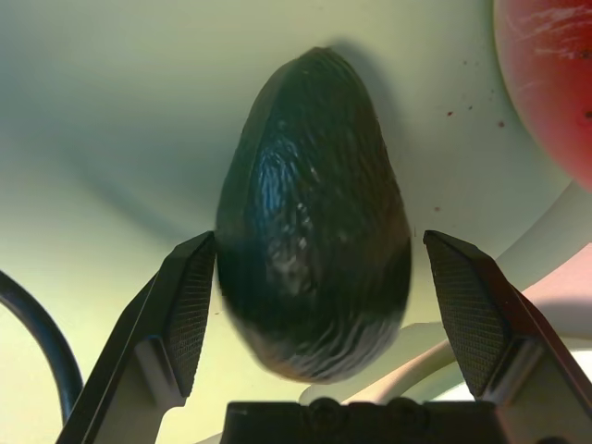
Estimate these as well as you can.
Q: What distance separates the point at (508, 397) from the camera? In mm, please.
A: Roughly 82 mm.
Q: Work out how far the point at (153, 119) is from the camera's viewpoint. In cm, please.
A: Roughly 12 cm.
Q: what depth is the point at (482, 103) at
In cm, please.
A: Roughly 13 cm.
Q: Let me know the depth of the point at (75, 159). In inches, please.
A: Roughly 5 in.
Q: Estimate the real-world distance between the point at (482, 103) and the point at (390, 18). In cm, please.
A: Roughly 5 cm.
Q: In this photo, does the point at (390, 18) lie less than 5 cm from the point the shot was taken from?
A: No.
